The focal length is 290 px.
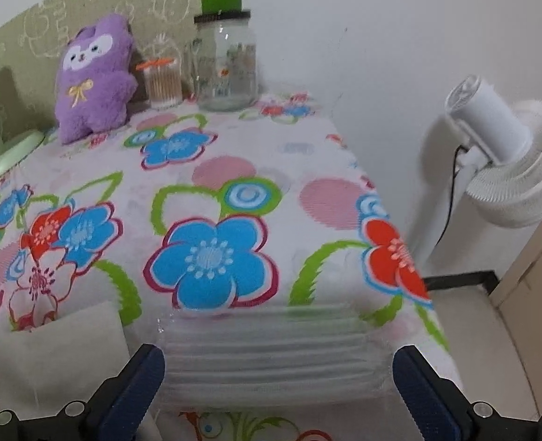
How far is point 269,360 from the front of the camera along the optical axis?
11.9 cm

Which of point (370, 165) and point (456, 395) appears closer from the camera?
point (456, 395)

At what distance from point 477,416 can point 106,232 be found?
0.231 metres

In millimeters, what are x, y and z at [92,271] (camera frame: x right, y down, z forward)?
(-116, 29, 160)

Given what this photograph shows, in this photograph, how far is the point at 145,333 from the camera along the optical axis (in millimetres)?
129

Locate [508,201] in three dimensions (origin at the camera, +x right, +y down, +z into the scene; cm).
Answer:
(38.6, -5.1, 35.5)

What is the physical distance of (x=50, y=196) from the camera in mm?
239

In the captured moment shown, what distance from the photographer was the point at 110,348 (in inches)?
4.45

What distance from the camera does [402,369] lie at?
0.290ft

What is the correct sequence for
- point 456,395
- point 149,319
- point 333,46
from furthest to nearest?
point 333,46 → point 149,319 → point 456,395

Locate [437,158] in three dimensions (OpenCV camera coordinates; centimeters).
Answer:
(38.7, -16.1, 59.2)

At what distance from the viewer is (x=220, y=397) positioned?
0.105 metres

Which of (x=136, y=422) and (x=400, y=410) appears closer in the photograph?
(x=136, y=422)

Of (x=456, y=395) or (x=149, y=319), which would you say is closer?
(x=456, y=395)

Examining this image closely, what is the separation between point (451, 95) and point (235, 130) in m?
0.394

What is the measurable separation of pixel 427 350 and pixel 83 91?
473 mm

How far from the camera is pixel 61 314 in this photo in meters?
0.134

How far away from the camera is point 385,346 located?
123 millimetres

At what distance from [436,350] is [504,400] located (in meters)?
1.035

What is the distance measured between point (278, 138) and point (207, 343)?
225 mm

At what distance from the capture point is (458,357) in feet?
2.539

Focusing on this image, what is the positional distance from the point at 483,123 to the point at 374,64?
22.1 centimetres

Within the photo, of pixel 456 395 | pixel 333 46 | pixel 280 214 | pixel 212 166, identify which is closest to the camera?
pixel 456 395
